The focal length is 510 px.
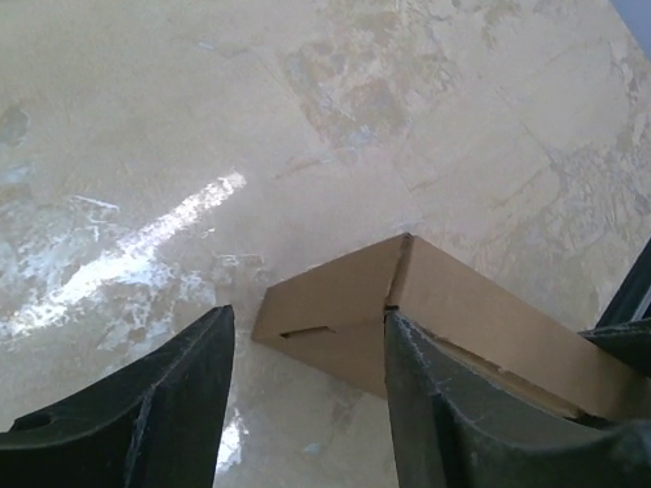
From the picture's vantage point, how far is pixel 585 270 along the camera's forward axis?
404mm

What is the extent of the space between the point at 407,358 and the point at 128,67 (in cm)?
24.3

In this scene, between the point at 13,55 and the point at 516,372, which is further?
the point at 13,55

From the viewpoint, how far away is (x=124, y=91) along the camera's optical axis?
273mm

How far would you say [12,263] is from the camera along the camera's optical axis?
0.768ft

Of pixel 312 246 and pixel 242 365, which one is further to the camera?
pixel 312 246

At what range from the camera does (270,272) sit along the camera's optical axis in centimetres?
28.7

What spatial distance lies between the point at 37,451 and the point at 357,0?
0.37 metres

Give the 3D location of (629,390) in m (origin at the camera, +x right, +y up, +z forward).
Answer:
(0.120, -0.058, 0.199)

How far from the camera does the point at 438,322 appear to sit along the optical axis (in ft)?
0.54

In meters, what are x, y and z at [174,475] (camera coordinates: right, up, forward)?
(-0.027, -0.041, 0.091)

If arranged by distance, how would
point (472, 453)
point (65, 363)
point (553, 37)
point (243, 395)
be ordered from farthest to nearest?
point (553, 37)
point (243, 395)
point (65, 363)
point (472, 453)

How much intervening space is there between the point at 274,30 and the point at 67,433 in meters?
0.30

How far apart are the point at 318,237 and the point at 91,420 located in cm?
23.6

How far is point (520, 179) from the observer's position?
15.48 inches

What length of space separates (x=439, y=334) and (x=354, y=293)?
35mm

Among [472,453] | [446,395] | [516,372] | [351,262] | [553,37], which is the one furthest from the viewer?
[553,37]

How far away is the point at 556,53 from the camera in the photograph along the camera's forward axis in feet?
1.48

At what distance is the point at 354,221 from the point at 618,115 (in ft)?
1.05

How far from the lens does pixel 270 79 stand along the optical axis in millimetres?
314

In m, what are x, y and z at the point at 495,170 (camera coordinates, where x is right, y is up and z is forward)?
(0.128, 0.056, 0.383)

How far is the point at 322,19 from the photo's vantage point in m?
0.34

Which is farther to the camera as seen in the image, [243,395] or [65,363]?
[243,395]
